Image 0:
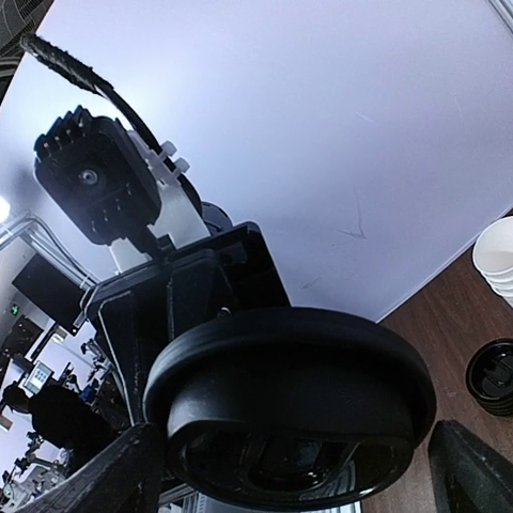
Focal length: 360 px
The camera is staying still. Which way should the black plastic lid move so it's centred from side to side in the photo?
left
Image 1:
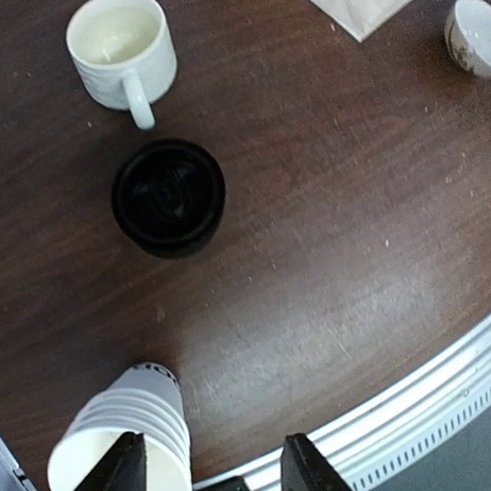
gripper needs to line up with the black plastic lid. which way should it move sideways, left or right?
left
